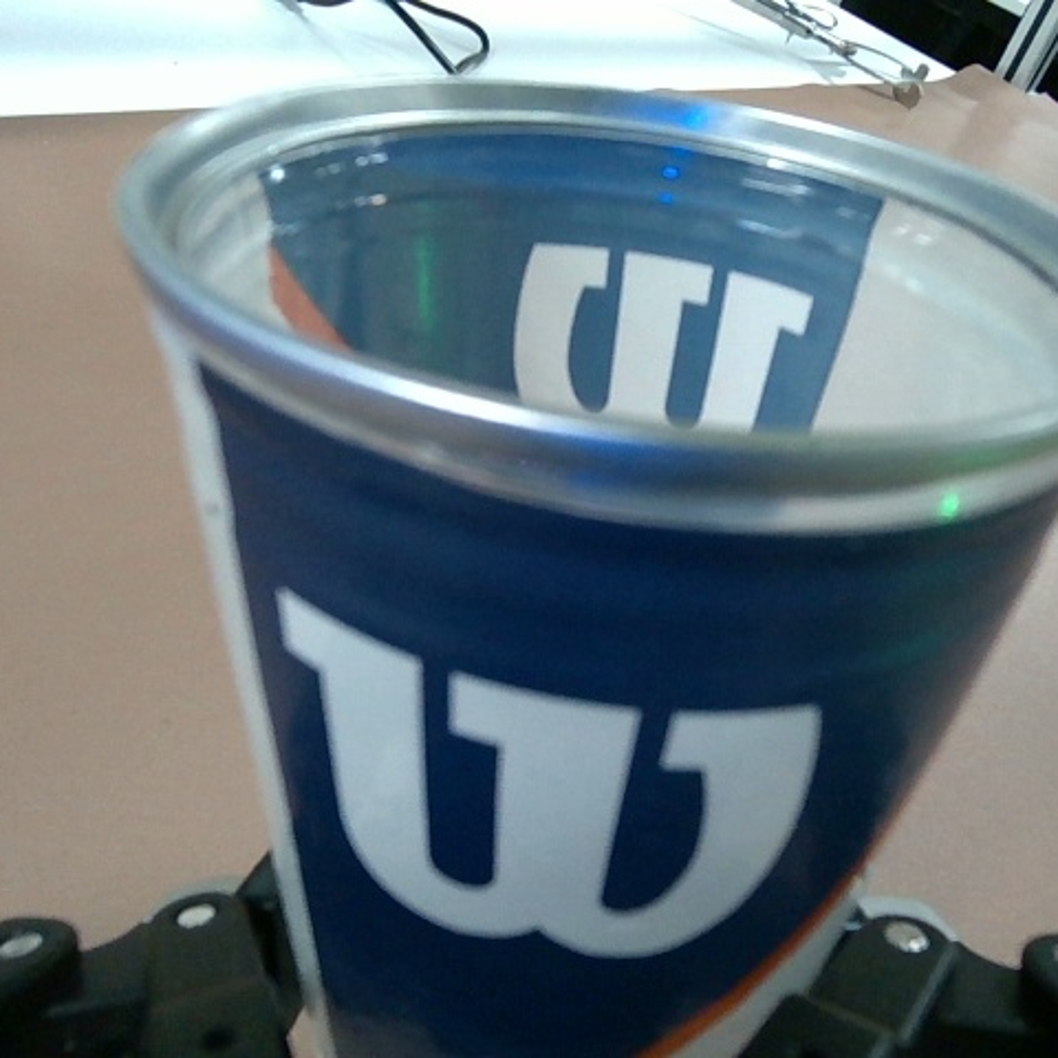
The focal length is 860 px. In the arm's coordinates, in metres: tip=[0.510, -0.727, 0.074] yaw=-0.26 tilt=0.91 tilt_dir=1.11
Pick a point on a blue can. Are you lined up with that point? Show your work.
Blue can: at (642, 439)
Spot straight below the gripper: (497, 991)
Error right in the picture ≈ -0.015 m, ignoring height (the point only appears right of the landing spot because of the viewpoint)
Error up in the picture ≈ -0.021 m, ignoring height (the point only appears above the landing spot because of the viewpoint)
Picture right, in the arm's axes = (cos(yaw), sin(yaw)) = (cos(-0.26), sin(-0.26)) = (0.966, -0.257)
Picture up, in the arm's axes = (-sin(yaw), cos(yaw)) = (0.257, 0.966)
Move = error right × picture right + error up × picture up = -0.015 × (0.966, -0.257) + (-0.021) × (0.257, 0.966) = (-0.020, -0.016) m
Target = tip + move = (0.510, -0.727) + (-0.020, -0.016) = (0.490, -0.743) m
Length of the move = √((-0.020)² + (-0.016)²) = 0.026 m
Lined up (within 0.02 m)? 0.026 ≥ 0.02, so no
